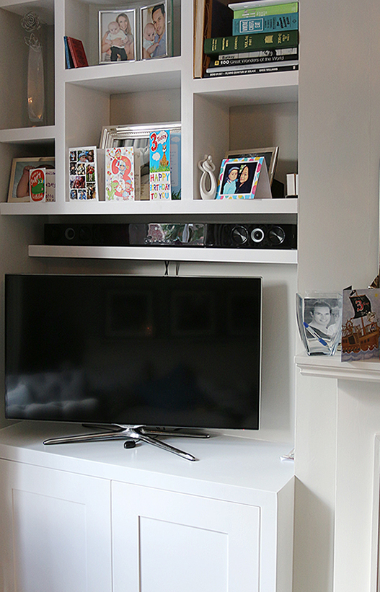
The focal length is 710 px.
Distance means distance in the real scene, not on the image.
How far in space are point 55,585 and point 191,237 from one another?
1.30 m

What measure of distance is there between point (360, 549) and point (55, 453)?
3.45 ft

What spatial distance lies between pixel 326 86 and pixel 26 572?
1.93 metres

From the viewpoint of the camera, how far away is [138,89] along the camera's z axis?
269cm

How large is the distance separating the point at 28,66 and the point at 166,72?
643mm

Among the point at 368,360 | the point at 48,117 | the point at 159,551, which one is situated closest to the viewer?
the point at 368,360

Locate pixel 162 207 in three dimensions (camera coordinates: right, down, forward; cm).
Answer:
(-9, -30, 239)

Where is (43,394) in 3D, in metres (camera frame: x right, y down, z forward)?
(-0.53, 0.36, 2.59)

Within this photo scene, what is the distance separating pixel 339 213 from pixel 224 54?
67 centimetres

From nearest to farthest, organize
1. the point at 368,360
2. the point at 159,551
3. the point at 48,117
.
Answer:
the point at 368,360
the point at 159,551
the point at 48,117

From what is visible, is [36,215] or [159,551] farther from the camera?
[36,215]

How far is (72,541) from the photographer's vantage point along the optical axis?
8.02ft

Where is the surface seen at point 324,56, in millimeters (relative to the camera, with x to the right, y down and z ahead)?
(383, -680, 2023)

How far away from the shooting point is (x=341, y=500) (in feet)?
6.76

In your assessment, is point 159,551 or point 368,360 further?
point 159,551

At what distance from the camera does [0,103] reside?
8.73ft

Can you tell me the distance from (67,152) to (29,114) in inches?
11.3

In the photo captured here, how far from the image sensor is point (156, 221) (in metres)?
2.72

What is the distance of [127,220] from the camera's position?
2.81 meters

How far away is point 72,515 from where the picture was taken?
95.9 inches

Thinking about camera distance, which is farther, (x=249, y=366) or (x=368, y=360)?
(x=249, y=366)

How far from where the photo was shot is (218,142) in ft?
8.12

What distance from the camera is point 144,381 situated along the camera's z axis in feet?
8.17
